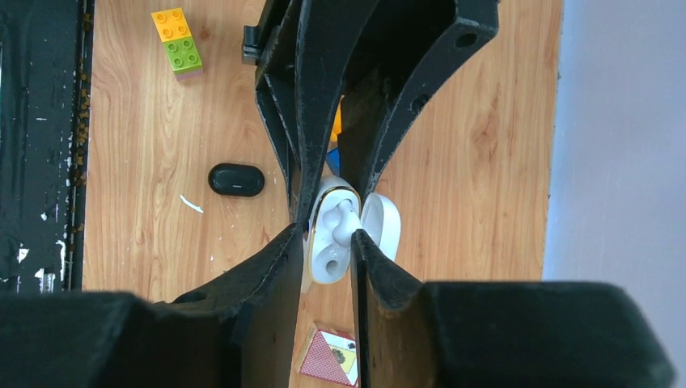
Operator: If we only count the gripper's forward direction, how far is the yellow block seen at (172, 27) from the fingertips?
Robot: Approximately 11.7 in.
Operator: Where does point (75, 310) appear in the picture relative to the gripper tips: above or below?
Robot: Below.
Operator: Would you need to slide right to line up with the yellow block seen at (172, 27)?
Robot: no
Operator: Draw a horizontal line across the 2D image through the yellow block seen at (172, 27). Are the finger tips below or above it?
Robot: Below.
